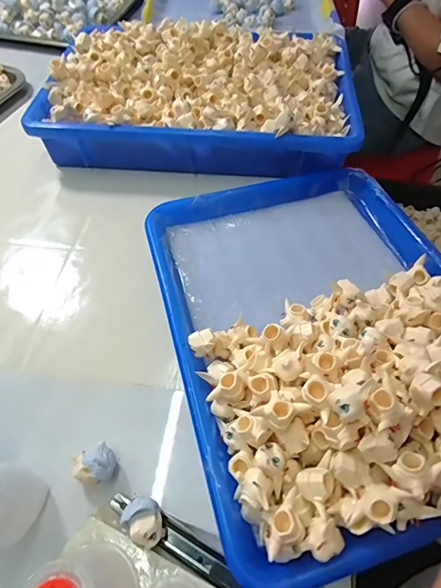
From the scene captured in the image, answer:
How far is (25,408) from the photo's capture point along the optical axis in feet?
1.013

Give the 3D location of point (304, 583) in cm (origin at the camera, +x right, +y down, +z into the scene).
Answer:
(4.8, 16.3, 22.5)

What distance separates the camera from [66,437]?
11.74 inches

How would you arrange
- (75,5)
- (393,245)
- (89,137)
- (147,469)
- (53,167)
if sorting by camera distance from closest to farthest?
(147,469) → (393,245) → (89,137) → (53,167) → (75,5)

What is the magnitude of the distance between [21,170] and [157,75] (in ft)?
0.661

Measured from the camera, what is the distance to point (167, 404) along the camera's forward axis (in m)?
0.313

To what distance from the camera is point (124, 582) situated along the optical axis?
23.6 centimetres

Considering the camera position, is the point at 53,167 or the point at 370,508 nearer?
the point at 370,508

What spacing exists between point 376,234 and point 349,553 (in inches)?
11.27

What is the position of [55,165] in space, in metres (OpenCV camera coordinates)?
(-0.199, -0.155, 0.473)

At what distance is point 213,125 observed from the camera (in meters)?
0.423

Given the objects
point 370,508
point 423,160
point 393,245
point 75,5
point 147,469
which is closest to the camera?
point 370,508

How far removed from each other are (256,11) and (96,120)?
439 mm

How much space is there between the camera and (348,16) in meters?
1.854

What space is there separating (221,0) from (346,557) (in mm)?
799

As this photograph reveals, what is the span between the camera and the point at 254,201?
422 mm

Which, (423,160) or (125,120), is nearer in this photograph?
(125,120)

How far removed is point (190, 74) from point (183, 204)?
0.613ft

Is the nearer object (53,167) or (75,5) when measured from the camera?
(53,167)

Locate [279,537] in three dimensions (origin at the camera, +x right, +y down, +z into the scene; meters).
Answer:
(0.033, 0.137, 0.224)

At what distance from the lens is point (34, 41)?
62.0 cm

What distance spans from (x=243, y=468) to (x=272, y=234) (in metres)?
0.229

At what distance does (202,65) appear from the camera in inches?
18.81
